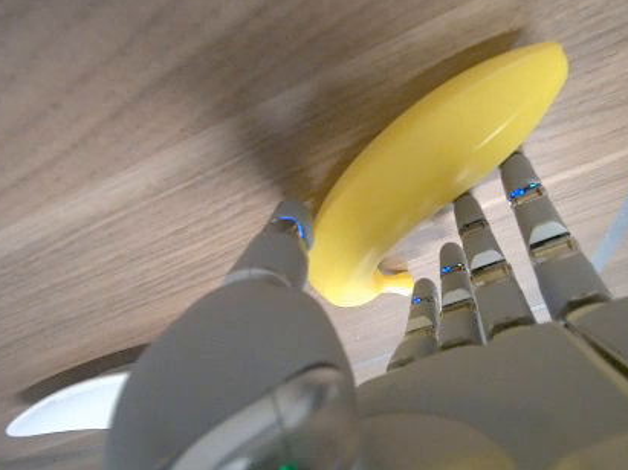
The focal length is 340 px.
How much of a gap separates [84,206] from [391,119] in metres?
0.12

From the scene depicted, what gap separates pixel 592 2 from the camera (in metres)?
0.10

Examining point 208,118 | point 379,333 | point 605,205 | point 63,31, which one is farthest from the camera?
point 379,333

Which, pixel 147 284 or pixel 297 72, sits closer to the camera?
pixel 297 72

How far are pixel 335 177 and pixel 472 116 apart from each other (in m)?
0.06

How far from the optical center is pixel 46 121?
122mm

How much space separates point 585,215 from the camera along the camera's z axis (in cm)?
19.9

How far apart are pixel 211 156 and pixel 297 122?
34mm

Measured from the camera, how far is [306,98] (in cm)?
12.1

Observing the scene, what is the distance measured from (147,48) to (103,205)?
0.07 meters

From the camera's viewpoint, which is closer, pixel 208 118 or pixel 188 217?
pixel 208 118

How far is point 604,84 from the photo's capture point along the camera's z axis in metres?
0.12

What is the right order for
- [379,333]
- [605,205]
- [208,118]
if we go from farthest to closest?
[379,333]
[605,205]
[208,118]

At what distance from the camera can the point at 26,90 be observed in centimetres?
11.4

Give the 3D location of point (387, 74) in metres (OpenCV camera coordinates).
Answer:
(0.026, -0.050, 0.116)

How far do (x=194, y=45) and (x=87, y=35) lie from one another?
0.03 meters

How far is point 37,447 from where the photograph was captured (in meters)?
0.45

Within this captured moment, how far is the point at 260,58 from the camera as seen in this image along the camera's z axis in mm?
110

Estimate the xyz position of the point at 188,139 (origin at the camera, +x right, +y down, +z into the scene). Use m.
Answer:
(-0.042, -0.030, 0.130)

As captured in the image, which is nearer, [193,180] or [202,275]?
[193,180]

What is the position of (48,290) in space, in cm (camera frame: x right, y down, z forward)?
(-12.9, 2.7, 19.3)

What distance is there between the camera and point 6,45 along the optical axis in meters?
0.10

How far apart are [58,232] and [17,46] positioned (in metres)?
0.08
